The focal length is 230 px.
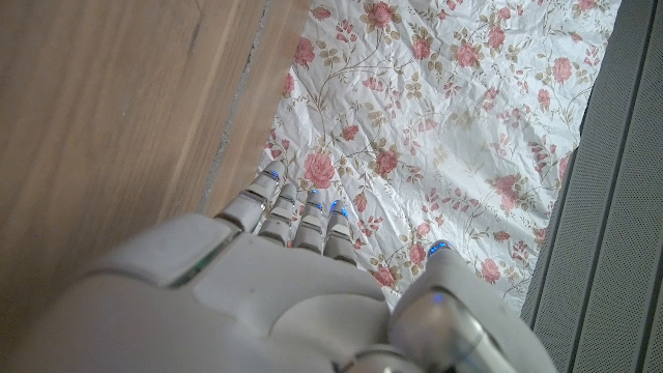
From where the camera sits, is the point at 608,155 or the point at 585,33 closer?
the point at 585,33

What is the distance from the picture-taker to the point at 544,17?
0.633m

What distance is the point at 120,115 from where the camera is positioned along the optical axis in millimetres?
133

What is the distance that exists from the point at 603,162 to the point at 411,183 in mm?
1319

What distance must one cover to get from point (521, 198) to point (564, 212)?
0.971 meters

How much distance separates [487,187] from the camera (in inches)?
25.08

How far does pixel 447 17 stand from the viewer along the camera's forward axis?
575 mm

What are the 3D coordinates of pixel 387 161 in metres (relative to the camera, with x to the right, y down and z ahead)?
(0.134, -0.079, 0.595)

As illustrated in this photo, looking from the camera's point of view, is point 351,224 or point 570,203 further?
point 570,203

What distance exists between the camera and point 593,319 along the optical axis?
108.6 cm

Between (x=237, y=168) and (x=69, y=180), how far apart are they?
272mm

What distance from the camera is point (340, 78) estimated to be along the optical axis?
56.6cm

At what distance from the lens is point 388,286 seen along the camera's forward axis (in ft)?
1.976

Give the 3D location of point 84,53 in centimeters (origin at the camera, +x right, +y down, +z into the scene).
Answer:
(-11.4, -5.9, 10.5)

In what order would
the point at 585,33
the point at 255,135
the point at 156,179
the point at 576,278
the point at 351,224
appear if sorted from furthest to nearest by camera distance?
the point at 576,278 > the point at 585,33 > the point at 351,224 > the point at 255,135 > the point at 156,179

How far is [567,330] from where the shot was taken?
115.0cm

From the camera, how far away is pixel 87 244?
5.44 inches

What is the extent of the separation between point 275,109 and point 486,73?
1.783 ft

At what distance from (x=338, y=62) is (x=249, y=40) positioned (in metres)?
0.337

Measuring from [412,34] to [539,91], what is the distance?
38.7 centimetres

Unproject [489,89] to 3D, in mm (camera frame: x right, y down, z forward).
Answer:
(400, -252, 603)

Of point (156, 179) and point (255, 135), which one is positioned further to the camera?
point (255, 135)

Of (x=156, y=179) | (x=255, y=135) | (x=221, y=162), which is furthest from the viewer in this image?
(x=255, y=135)
